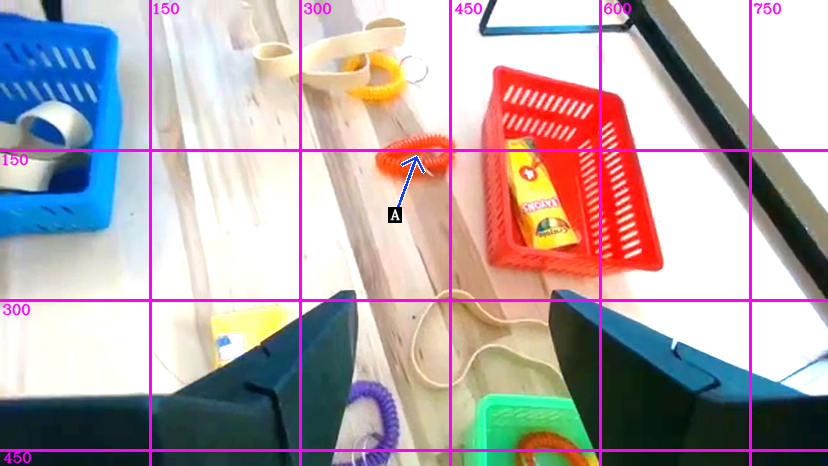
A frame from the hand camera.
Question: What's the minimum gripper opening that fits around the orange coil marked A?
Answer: about 33 mm

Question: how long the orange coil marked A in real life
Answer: about 61 mm

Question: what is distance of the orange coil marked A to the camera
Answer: about 324 mm

